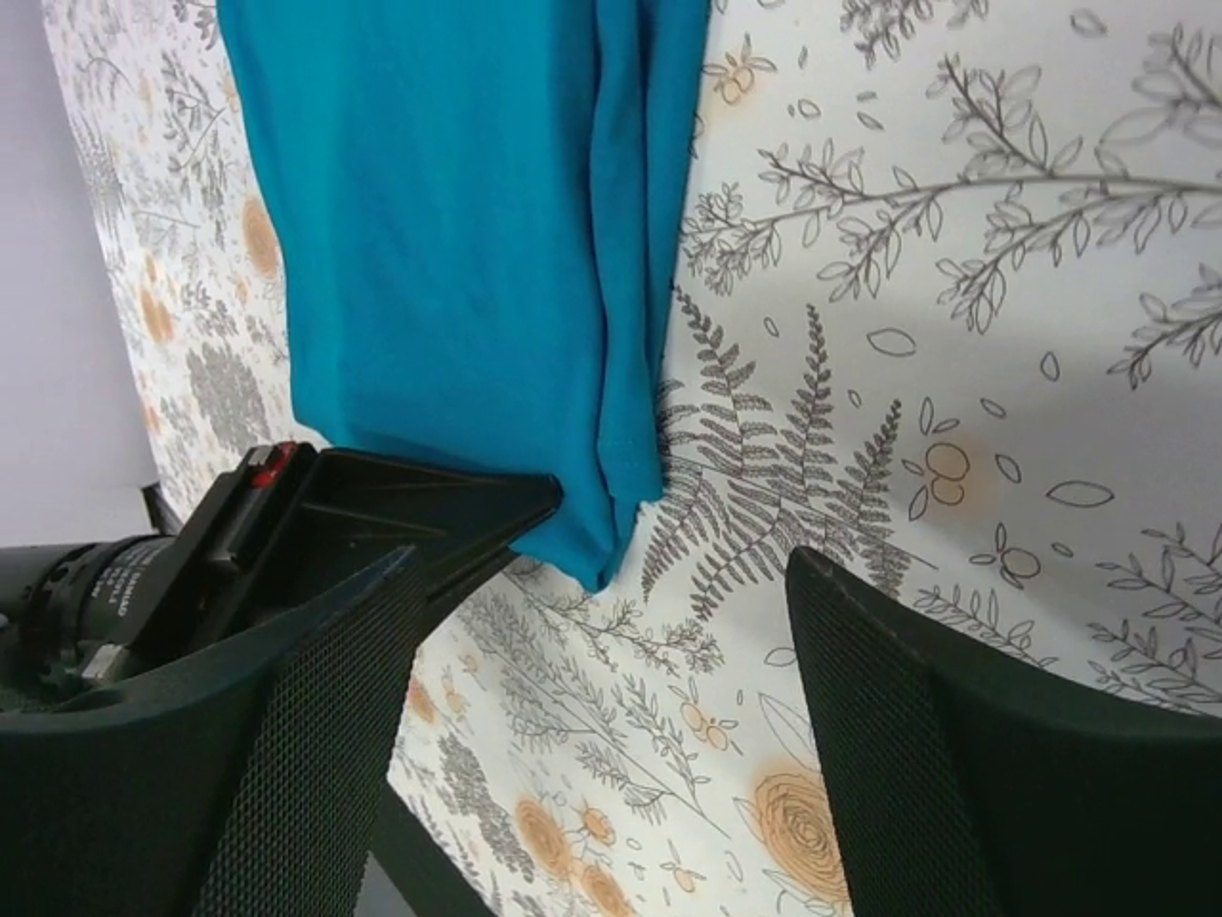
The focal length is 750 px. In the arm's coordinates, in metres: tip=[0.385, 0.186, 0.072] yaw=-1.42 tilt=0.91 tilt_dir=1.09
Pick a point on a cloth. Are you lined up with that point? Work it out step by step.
Cloth: pixel (472, 172)
Going straight down, the gripper lands at: (777, 482)
Gap right in the picture ≈ -0.101 m
Gap up in the picture ≈ 0.071 m
Picture right, in the arm's axes = (cos(yaw), sin(yaw)) = (cos(-1.42), sin(-1.42)) = (0.150, -0.989)
Picture up, in the arm's axes = (-sin(yaw), cos(yaw)) = (0.989, 0.150)
Move = gap right × picture right + gap up × picture up = -0.101 × (0.150, -0.989) + 0.071 × (0.989, 0.150) = (0.055, 0.111) m
New position = tip + move = (0.385, 0.186) + (0.055, 0.111) = (0.440, 0.297) m
Length of the move = √(0.055² + 0.111²) = 0.124 m
Lined up (within 0.02 m)? 0.124 ≥ 0.02, so no
